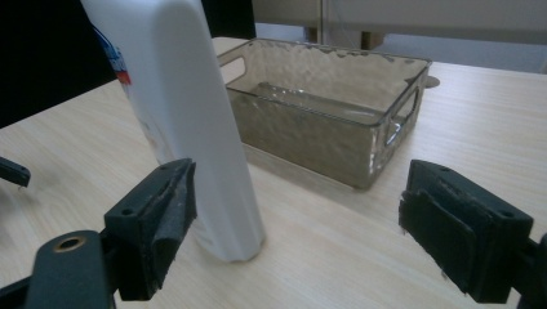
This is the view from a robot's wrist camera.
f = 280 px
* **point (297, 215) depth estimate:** 0.258 metres
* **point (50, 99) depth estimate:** 1.115 metres
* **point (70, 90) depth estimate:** 1.160 metres
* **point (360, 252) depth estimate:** 0.221 metres
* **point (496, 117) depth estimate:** 0.335 metres
